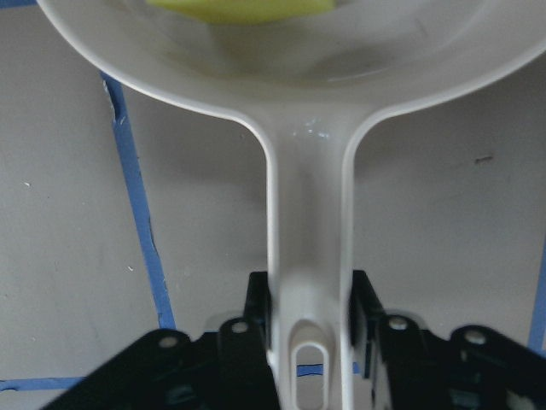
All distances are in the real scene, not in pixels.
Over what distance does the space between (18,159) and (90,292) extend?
0.298 ft

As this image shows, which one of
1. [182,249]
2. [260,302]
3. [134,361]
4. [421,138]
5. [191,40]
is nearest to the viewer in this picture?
[134,361]

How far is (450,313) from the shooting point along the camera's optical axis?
0.25m

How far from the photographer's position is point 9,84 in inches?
8.31

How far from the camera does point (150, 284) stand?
252 mm

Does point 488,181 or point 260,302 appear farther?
point 488,181

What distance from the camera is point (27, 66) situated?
20.8 cm

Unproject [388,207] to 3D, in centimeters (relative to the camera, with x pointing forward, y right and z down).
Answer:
(23.0, 6.3, 0.2)

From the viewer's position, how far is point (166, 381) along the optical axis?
0.10m

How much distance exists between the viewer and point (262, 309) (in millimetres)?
130

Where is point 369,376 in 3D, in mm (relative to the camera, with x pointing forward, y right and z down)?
(123, 28, 53)

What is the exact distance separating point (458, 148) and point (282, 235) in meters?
0.12

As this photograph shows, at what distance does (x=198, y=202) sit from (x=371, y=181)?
10.0 cm

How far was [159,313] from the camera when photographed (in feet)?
0.85

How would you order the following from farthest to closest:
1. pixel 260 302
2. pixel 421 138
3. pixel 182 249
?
1. pixel 182 249
2. pixel 421 138
3. pixel 260 302

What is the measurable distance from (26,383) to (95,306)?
89 mm

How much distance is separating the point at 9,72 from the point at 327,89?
0.17 metres

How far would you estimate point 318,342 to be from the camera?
15.4 cm

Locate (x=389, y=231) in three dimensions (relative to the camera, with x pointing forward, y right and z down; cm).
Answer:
(23.6, 6.5, 1.7)

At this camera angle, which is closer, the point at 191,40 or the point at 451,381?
the point at 451,381

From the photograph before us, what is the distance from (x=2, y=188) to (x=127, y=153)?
0.08 meters

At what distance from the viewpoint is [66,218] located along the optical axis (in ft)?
0.78

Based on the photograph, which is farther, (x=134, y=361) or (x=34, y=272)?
(x=34, y=272)
